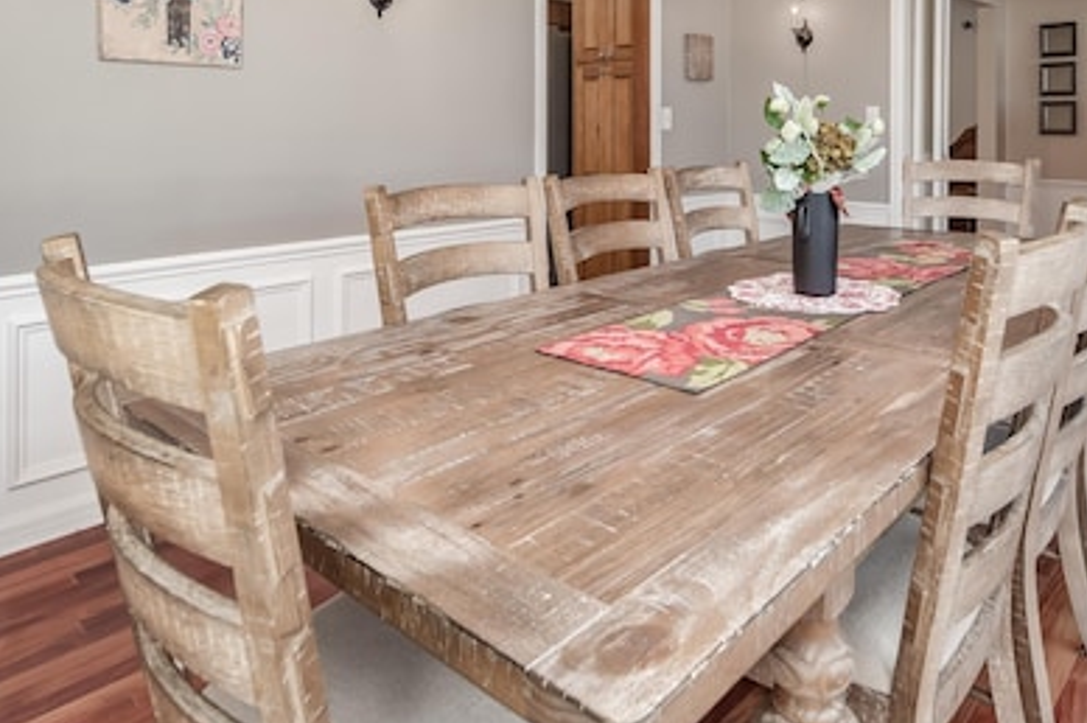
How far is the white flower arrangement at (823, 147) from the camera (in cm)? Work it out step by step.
Opposite edges: (783, 83), (783, 212)
Real size ≈ 27.5 cm
Size in pixels = 212 - 83 = 129 px
Focal length ≈ 900 px
Distance = focal length · real size / size in pixels = 900 · 27.5 / 129 = 191.9 cm
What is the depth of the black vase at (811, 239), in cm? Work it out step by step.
Opposite edges: (814, 192), (814, 298)
Real size ≈ 23.4 cm
Size in pixels = 298 - 192 = 106 px
Distance = focal length · real size / size in pixels = 900 · 23.4 / 106 = 198.7 cm
